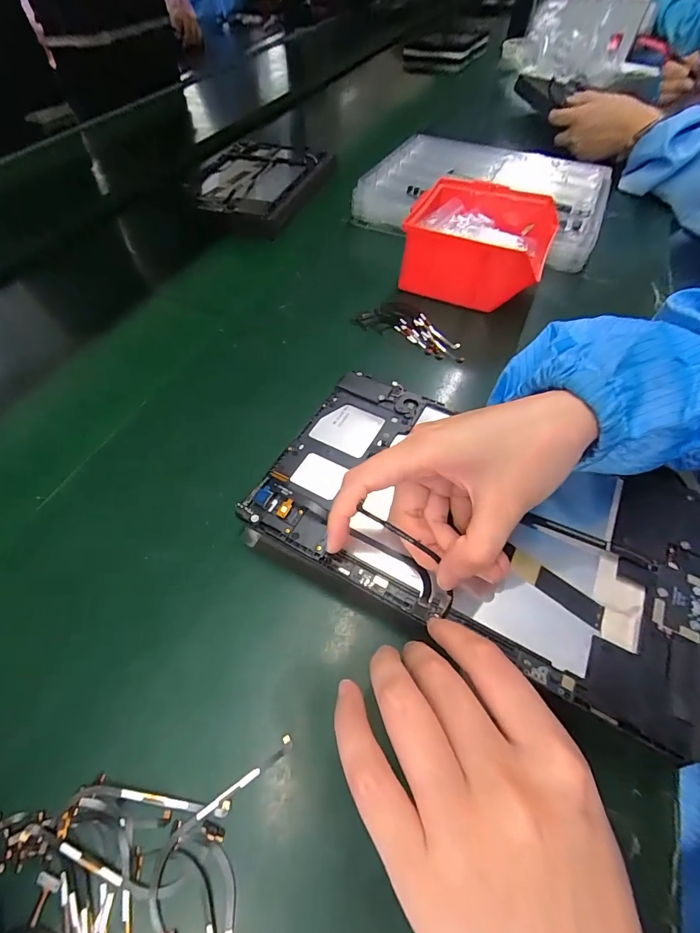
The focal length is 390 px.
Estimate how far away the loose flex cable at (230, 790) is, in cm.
18.9
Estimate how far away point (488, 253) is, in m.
0.372
